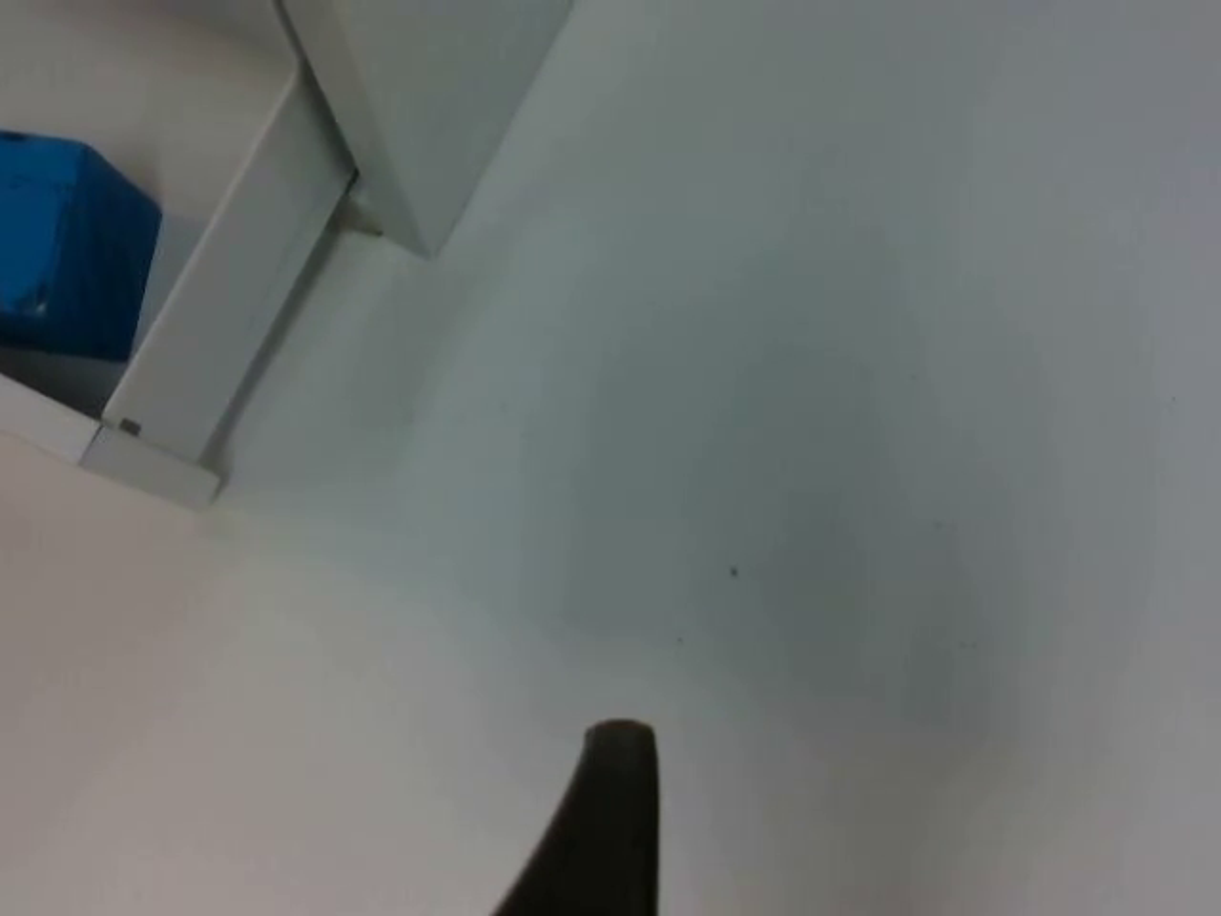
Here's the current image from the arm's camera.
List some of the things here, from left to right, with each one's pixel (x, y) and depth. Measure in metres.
1. blue box: [79, 239]; 0.323 m
2. white drawer: [346, 77]; 0.291 m

